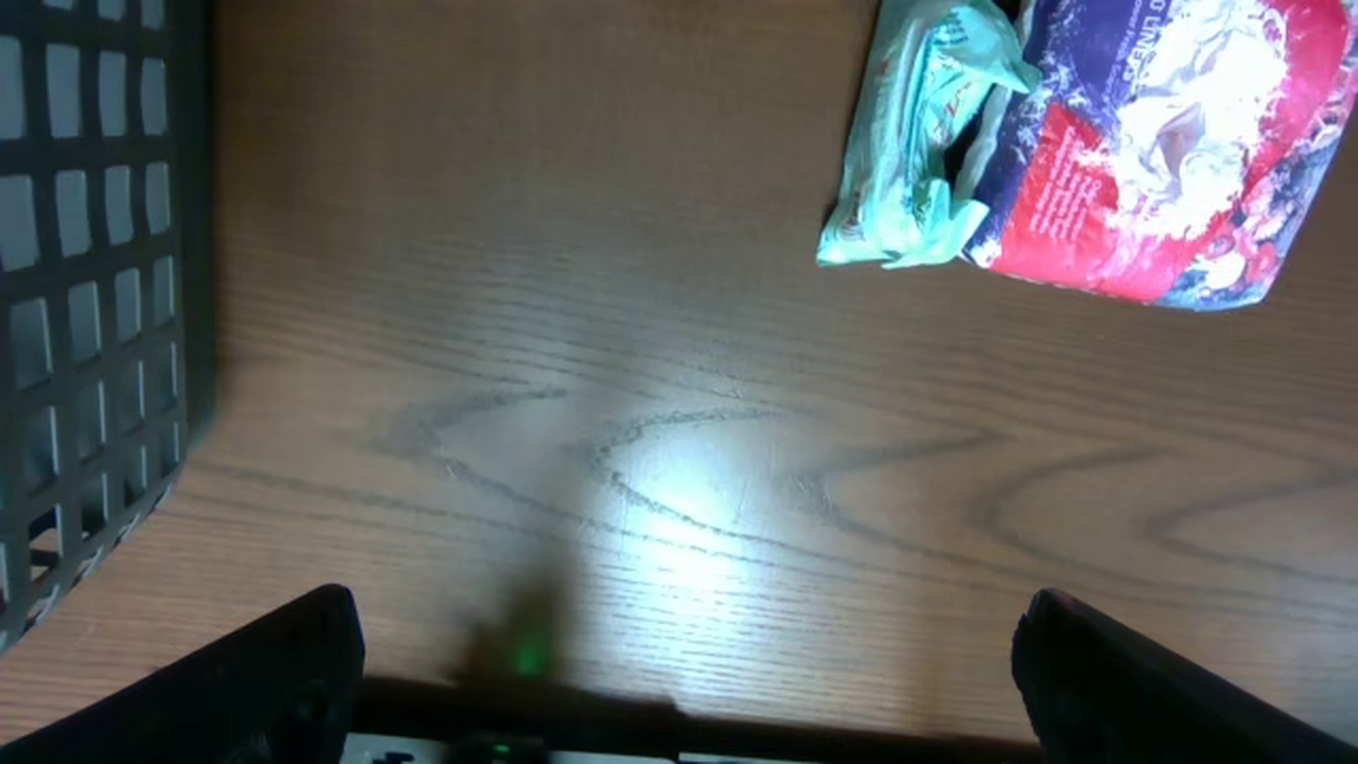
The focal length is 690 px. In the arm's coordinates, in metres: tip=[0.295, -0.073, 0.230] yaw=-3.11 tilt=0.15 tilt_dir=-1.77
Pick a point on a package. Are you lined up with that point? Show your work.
Package: at (1142, 170)
Spot straight below the gripper: (666, 298)
Gap right in the picture: about 0.174 m
Gap up in the picture: about 0.061 m
Picture right, in the arm's axes = (cos(yaw), sin(yaw)) = (cos(-3.11), sin(-3.11)) = (-1.000, -0.032)
Picture up, in the arm's axes = (-sin(yaw), cos(yaw)) = (0.032, -1.000)
Move = gap right * picture right + gap up * picture up = 0.174 * (-1.000, -0.032) + 0.061 * (0.032, -1.000) = (-0.172, -0.067) m
Target = tip + move = (0.295, -0.073) + (-0.172, -0.067) = (0.123, -0.140) m
Length of the move = sqrt((-0.172)^2 + (-0.067)^2) = 0.185 m
Lined up (within 0.02 m)? 0.185 >= 0.02, so no
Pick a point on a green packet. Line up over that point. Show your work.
Green packet: at (945, 54)
Spot straight below the gripper: (666, 298)
Gap right in the picture: about 0.100 m
Gap up in the picture: about 0.100 m
Picture right, in the arm's axes = (cos(yaw), sin(yaw)) = (cos(-3.11), sin(-3.11)) = (-1.000, -0.032)
Picture up, in the arm's axes = (-sin(yaw), cos(yaw)) = (0.032, -1.000)
Move = gap right * picture right + gap up * picture up = 0.100 * (-1.000, -0.032) + 0.100 * (0.032, -1.000) = (-0.097, -0.103) m
Target = tip + move = (0.295, -0.073) + (-0.097, -0.103) = (0.198, -0.176) m
Length of the move = sqrt((-0.097)^2 + (-0.103)^2) = 0.141 m
Lined up before the move (within 0.02 m)? 0.141 >= 0.02, so no
